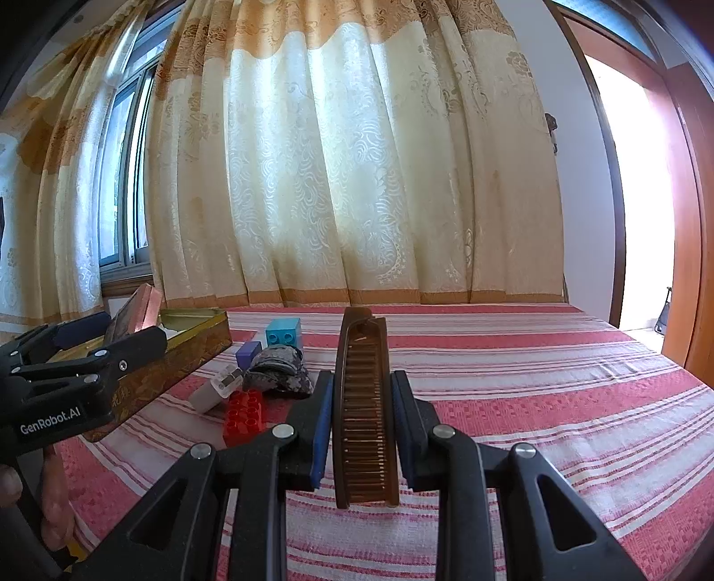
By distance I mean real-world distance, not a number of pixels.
Q: Work out how far the spot at pixel (191, 441) is from the spot at pixel (271, 371).
A: Approx. 99 mm.
Q: is the spot at pixel (421, 418) behind the spot at pixel (527, 143) depth-wise
A: No.
Q: Quick one: the spot at pixel (205, 237) or the spot at pixel (304, 456), which is farther out from the camera?
A: The spot at pixel (205, 237).
